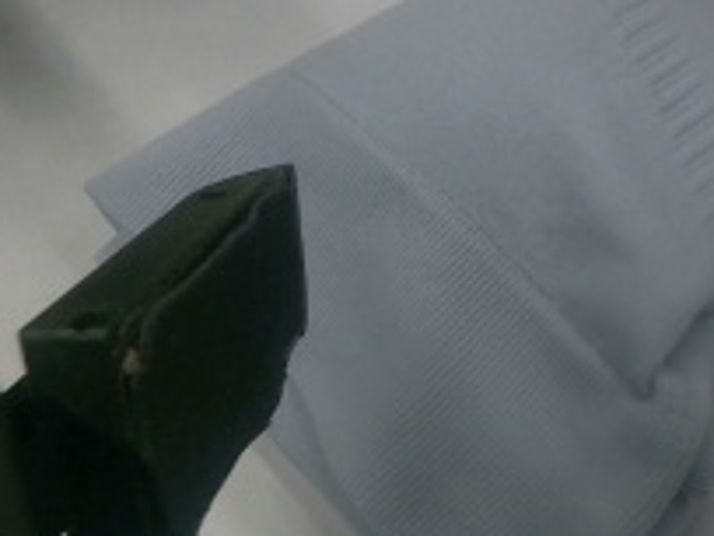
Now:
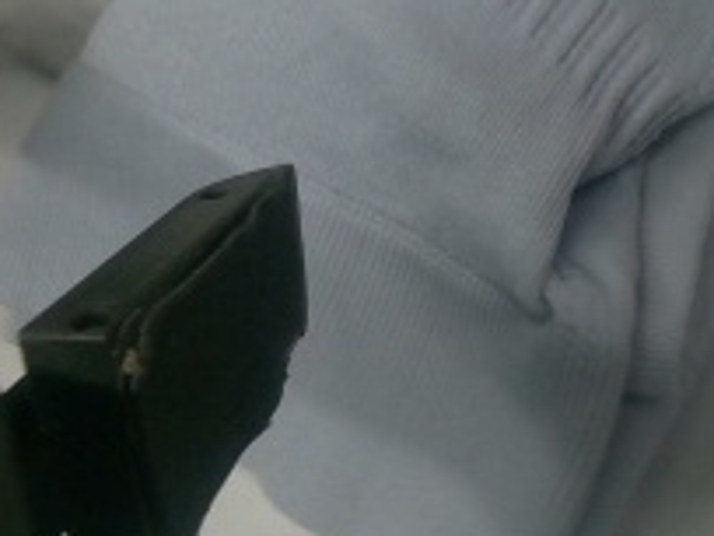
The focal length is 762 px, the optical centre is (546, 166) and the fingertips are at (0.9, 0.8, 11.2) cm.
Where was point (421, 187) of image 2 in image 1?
[576, 267]
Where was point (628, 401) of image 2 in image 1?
[679, 493]
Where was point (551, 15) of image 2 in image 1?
[709, 186]
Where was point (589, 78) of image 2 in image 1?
out of view
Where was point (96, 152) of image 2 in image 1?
[284, 142]
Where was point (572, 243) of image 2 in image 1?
[681, 350]
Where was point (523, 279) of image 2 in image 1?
[645, 361]
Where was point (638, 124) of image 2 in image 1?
out of view
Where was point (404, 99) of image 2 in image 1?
[597, 200]
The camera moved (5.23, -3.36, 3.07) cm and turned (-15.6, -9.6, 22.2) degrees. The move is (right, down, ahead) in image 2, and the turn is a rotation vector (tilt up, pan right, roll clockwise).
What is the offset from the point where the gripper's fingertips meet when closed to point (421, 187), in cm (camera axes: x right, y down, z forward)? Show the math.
In image 1: (576, 267)
Lens distortion: small
Without the rotation = (576, 267) rotated by (15.6, 9.6, -22.2) degrees = (700, 18)
Shift in x = 700 - 421 = 279 px
Pixels from centre = 700 - 546 = 154 px
Depth = (focal length × move right - pixels from centre × move ahead) / shift = (762 × 5.23 - 154 × 3.07) / 279 = (3985.26 - 472.78) / 279 = 3512.48 / 279 = 12.6 cm
Right of the camera = (x - centre x) × depth / focal length = (421 - 546) × 12.6 / 762 = -2.1 cm
Down from the camera = (y - centre y) × depth / focal length = (187 - 166) × 12.6 / 762 = 0.3 cm
Offset = (right, down, depth) - fingertips = (-2.1, 0.3, 12.6) - (0.9, 0.8, 11.2) = (-3.0, -0.5, 1.4) cm
Would the fingertips close on that exact spot? maybe
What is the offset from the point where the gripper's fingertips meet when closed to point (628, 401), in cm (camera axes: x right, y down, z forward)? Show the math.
In image 1: (679, 493)
Lens distortion: small
Without the rotation = (679, 493) rotated by (15.6, 9.6, -22.2) degrees = (875, 187)
Shift in x = 875 - 628 = 247 px
Pixels from centre = 875 - 546 = 329 px
Depth = (focal length × move right - pixels from centre × move ahead) / shift = (762 × 5.23 - 329 × 3.07) / 247 = (3985.26 - 1010.03) / 247 = 2975.23 / 247 = 12.0 cm
Right of the camera = (x - centre x) × depth / focal length = (628 - 546) × 12.0 / 762 = 1.3 cm
Down from the camera = (y - centre y) × depth / focal length = (401 - 166) × 12.0 / 762 = 3.7 cm
Offset = (right, down, depth) - fingertips = (1.3, 3.7, 12.0) - (0.9, 0.8, 11.2) = (0.4, 2.9, 0.8) cm
Would the fingertips close on that exact spot? no
